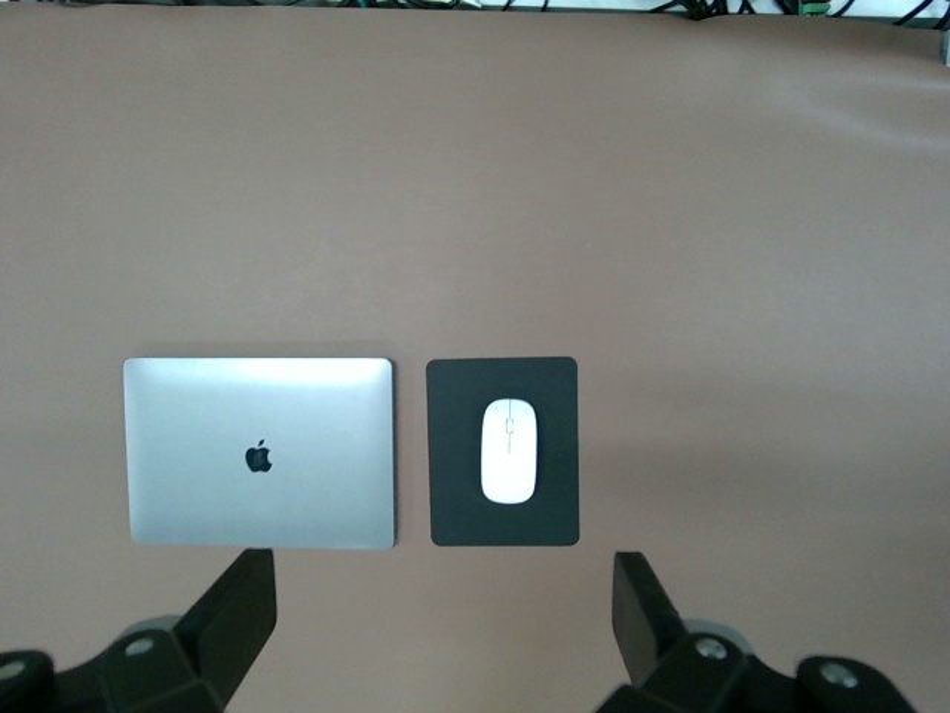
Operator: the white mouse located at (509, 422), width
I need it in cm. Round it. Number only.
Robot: 6
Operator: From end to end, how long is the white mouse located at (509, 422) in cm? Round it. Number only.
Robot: 12
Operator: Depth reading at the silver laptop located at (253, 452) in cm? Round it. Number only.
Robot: 63
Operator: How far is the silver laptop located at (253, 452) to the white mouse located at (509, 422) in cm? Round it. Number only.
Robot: 29
